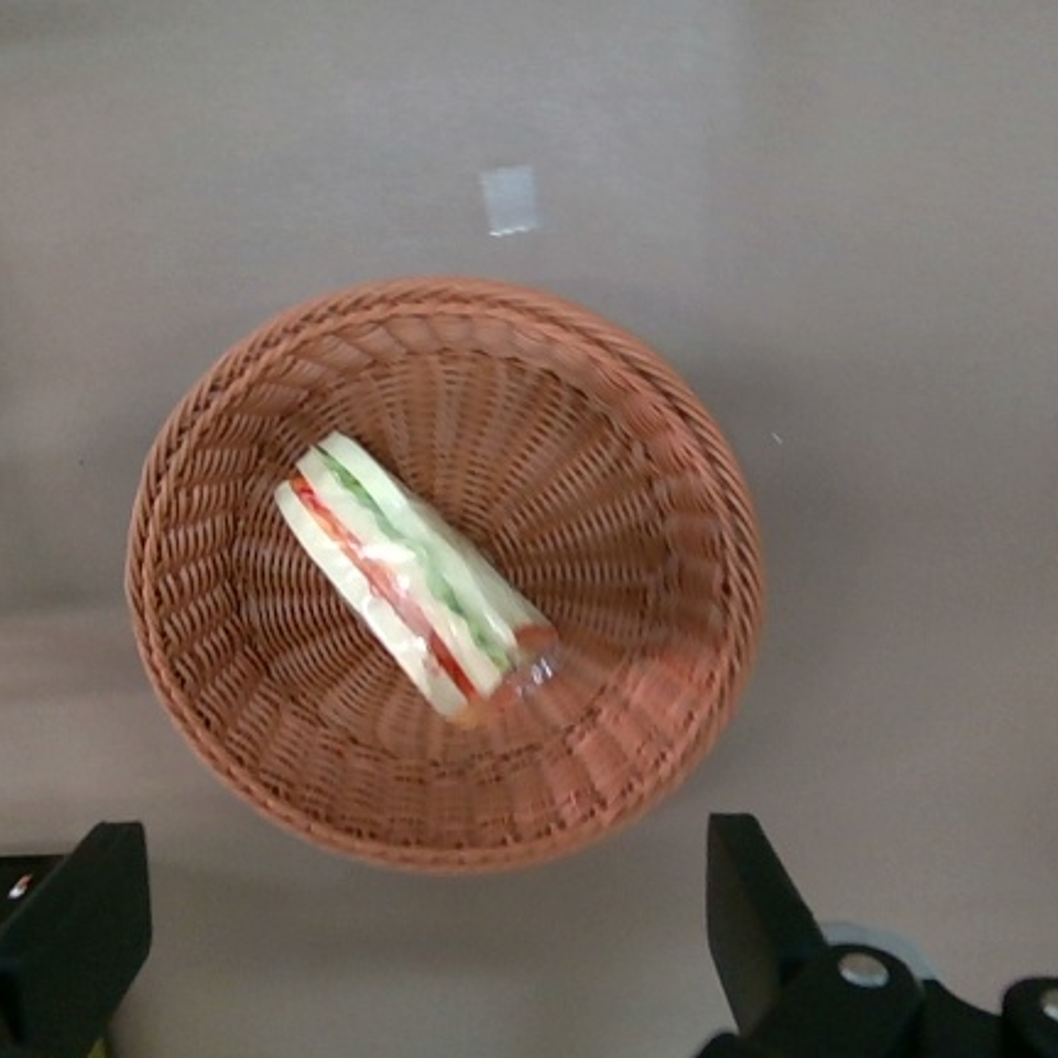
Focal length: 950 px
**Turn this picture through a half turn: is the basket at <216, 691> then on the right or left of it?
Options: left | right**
right

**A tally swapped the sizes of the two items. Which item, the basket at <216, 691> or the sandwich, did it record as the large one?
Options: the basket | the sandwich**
the sandwich

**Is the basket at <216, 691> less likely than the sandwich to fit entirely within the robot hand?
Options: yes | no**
yes

